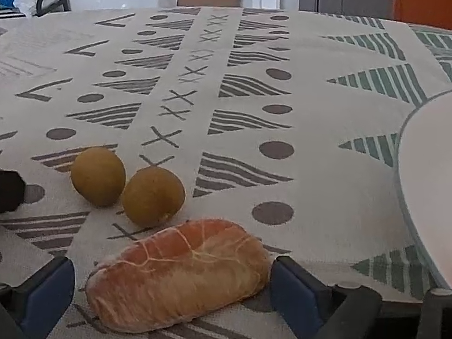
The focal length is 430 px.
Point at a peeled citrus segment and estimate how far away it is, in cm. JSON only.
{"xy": [180, 272], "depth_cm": 14.9}
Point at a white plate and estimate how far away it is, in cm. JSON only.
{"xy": [446, 157], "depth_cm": 17.3}
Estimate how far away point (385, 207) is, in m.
0.18
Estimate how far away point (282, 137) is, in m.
0.24
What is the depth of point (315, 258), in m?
0.17
